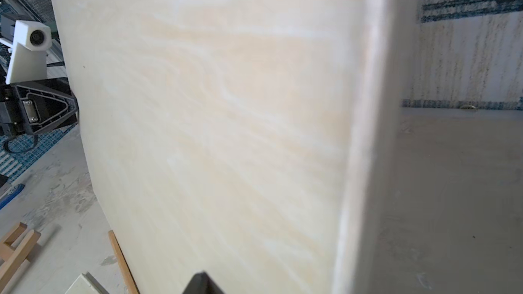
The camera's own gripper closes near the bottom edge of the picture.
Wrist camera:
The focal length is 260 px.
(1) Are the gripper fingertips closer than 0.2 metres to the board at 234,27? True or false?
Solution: true
